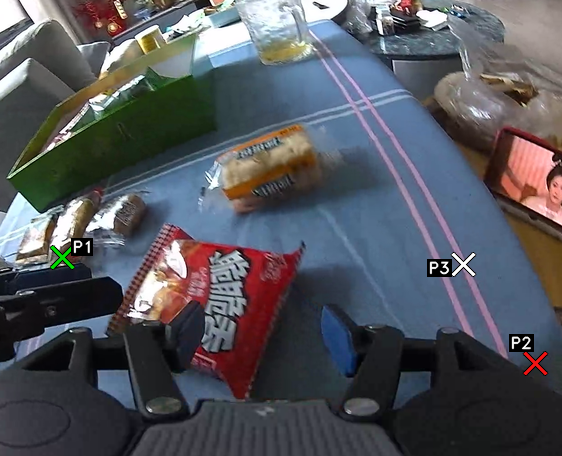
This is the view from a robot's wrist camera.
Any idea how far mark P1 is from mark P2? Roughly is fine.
Roughly 35 cm

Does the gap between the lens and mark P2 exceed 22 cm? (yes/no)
No

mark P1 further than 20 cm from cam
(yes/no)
Yes

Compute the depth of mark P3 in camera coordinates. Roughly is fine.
Roughly 17 cm

